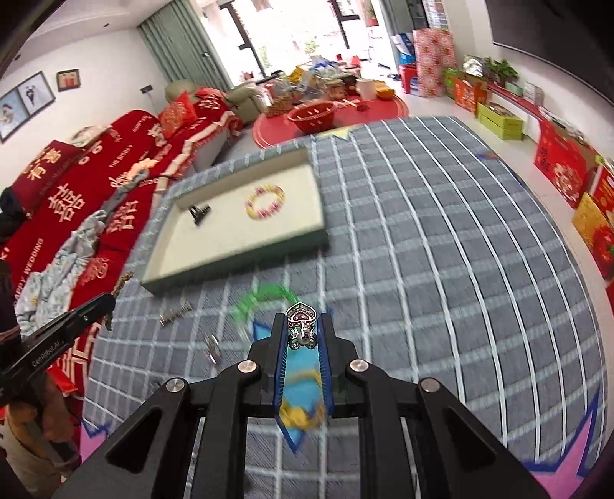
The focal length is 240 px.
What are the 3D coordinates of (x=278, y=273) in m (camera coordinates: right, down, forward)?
(-0.026, 0.012, 0.268)

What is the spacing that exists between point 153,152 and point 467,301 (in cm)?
218.6

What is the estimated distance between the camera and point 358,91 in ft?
2.797

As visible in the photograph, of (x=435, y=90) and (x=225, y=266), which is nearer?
(x=225, y=266)

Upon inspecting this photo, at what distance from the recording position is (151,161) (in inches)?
48.88

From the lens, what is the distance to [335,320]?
0.701 ft

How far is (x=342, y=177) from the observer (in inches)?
13.28

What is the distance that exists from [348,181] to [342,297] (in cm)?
18.5

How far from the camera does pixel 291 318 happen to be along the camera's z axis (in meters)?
0.129

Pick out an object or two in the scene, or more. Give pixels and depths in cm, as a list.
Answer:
- silver hair clip (175,312): 28.4 cm
- silver heart-shaped charm (301,323): 12.7 cm

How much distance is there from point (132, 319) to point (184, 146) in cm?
142.9

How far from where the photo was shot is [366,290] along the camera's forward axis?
22.1 cm

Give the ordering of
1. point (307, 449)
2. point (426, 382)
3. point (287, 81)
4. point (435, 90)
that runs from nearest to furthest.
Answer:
point (426, 382) < point (307, 449) < point (287, 81) < point (435, 90)

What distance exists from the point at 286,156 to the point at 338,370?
0.380 m

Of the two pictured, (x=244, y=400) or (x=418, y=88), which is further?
(x=418, y=88)

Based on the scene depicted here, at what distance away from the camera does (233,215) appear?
0.360 metres

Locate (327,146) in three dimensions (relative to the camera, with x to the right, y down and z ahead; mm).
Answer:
(52, -220, 410)

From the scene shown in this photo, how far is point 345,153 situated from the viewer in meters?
0.375
